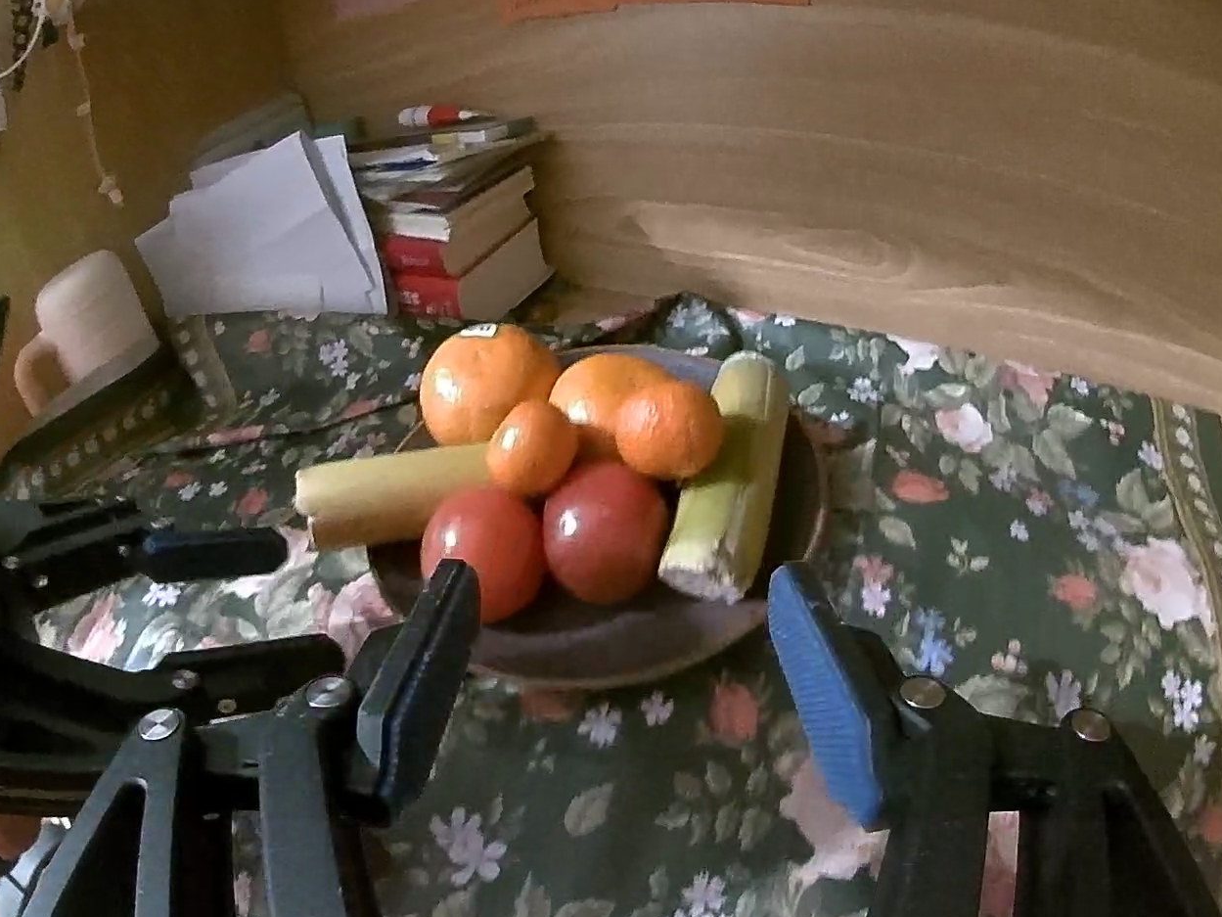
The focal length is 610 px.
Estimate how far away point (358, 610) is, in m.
0.23
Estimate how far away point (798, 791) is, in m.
0.16
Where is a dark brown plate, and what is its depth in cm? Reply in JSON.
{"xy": [565, 642], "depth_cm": 20.2}
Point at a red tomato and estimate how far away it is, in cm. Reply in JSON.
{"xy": [482, 527], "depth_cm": 19.7}
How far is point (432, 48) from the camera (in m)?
0.38
